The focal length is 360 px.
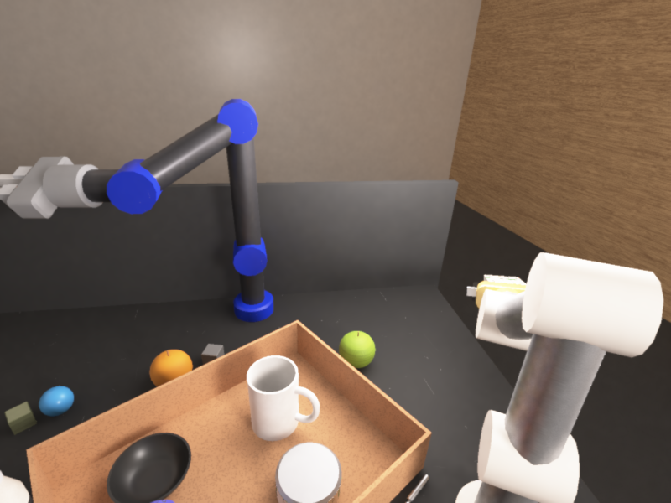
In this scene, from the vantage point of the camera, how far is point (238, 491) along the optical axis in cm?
47.3

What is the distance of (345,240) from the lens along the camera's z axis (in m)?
0.842

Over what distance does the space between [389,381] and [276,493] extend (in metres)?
0.265

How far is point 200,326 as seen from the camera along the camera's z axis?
0.764 meters

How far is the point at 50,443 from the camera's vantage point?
45.0cm

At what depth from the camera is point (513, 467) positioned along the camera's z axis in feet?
1.138

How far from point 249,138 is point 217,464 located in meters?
0.498

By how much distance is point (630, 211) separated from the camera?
223.3 centimetres

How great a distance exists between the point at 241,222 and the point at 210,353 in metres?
0.245

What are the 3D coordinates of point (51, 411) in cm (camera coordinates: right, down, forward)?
(-42.4, 23.9, 54.5)

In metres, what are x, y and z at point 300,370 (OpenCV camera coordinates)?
(-0.063, 0.216, 0.663)

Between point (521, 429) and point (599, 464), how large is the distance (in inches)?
54.46

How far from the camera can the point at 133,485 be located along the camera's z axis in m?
0.471

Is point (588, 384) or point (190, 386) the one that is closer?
point (588, 384)

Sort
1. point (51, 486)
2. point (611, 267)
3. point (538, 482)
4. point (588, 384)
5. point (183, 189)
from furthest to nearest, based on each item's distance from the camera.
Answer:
point (183, 189), point (51, 486), point (538, 482), point (588, 384), point (611, 267)

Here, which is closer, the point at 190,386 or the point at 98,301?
the point at 190,386

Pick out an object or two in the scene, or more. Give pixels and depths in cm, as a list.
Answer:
- ball [56, 401]: 54.7 cm
- cube [20, 417]: 53.1 cm
- bowl [149, 469]: 49.1 cm
- block [212, 353]: 65.6 cm

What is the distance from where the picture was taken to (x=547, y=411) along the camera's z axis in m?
0.320
